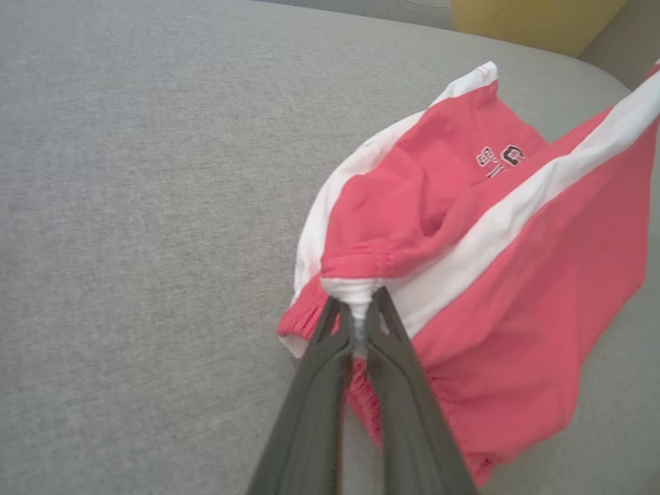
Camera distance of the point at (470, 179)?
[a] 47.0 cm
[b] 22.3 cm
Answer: b
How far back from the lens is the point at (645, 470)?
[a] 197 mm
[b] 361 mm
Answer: a
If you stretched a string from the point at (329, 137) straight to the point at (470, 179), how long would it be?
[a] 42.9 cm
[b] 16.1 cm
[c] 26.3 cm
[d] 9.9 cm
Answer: d
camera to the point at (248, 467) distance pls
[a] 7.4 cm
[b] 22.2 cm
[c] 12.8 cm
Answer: c
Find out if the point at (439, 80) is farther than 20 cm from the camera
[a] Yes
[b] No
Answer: a
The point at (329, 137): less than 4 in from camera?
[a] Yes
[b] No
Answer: b
